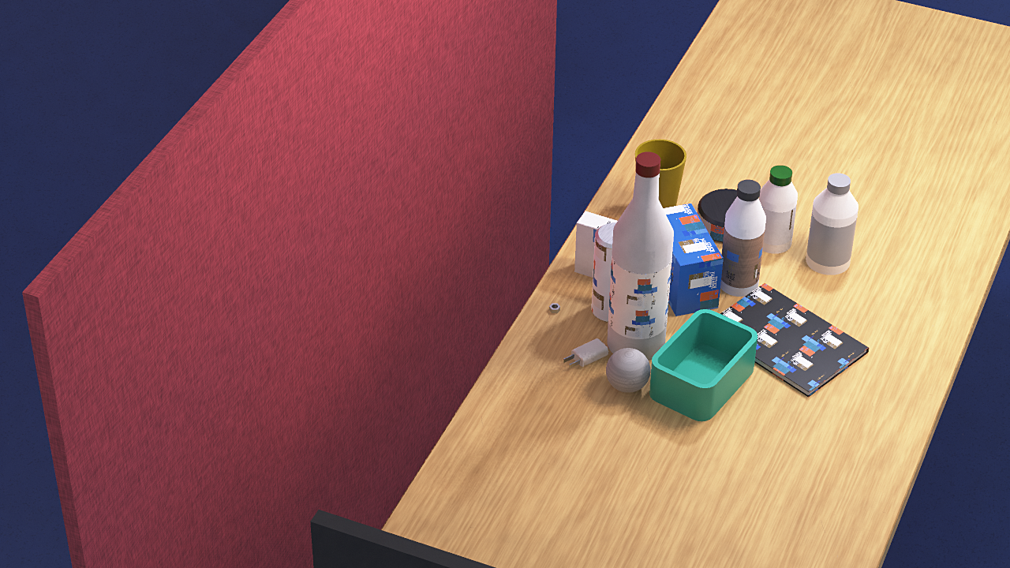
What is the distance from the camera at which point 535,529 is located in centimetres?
255.1

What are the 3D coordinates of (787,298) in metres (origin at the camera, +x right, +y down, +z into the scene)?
(0.376, 0.019, 2.857)

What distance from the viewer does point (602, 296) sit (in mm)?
2801

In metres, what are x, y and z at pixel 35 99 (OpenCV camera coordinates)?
(-1.026, -0.403, 4.690)

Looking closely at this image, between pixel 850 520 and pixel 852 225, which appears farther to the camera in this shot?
pixel 852 225

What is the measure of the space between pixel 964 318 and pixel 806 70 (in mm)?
586

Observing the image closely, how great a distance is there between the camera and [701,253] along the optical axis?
110.33 inches

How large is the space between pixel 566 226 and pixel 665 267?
1.694 m

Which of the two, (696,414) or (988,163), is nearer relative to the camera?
(696,414)

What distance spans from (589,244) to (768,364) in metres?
0.295

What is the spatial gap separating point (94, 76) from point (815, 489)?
102.62 inches

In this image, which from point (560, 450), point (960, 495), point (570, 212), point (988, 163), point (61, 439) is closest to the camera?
point (61, 439)

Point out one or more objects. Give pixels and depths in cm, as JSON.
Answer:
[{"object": "book", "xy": [794, 340], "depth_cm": 279.4}, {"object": "ball", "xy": [628, 370], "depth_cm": 269.2}]

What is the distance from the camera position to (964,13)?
196.21 inches

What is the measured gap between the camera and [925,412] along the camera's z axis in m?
2.708

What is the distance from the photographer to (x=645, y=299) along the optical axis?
8.872 feet

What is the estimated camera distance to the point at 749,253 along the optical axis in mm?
2825

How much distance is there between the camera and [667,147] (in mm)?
2966
